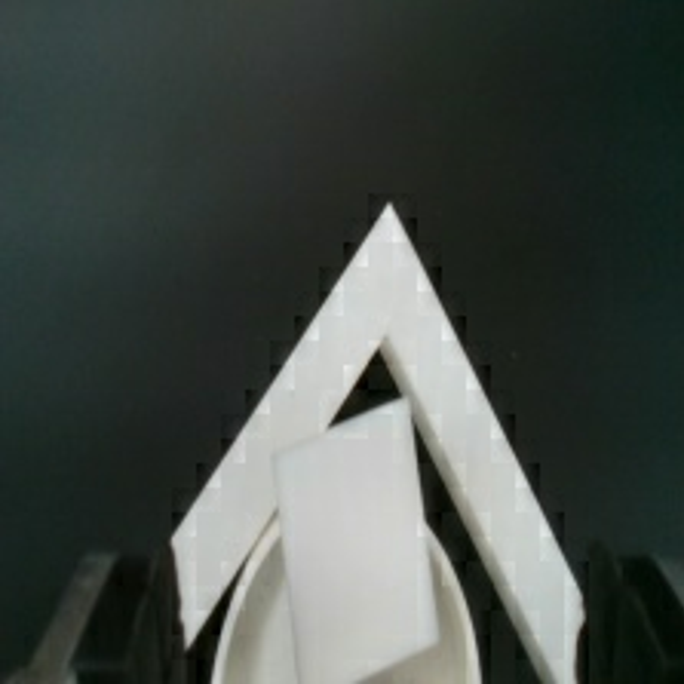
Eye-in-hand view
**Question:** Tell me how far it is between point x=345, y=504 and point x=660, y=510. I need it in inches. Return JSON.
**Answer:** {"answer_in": 7.2}

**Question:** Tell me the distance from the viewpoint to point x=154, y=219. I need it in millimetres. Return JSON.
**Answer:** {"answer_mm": 203}

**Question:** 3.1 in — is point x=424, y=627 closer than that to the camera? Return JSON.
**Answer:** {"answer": false}

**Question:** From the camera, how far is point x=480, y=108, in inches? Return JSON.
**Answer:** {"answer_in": 8.7}

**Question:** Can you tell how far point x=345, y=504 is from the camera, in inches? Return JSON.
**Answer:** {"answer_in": 4.7}

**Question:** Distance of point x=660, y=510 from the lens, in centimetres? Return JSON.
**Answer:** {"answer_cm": 22.6}

